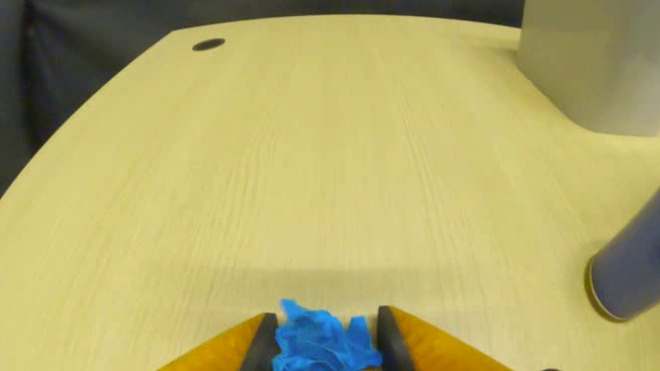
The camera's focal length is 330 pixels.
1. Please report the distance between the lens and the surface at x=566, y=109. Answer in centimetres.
~29.3 centimeters
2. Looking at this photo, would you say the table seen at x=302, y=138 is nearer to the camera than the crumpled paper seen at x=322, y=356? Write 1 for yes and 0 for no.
0
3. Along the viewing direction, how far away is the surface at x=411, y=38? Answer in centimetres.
~44.6 centimeters
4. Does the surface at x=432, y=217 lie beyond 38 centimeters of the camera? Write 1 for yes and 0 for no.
0
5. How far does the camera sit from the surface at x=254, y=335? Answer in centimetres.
~12.3 centimeters
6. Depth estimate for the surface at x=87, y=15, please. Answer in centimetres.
~54.1 centimeters
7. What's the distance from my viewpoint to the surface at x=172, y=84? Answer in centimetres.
~35.6 centimeters
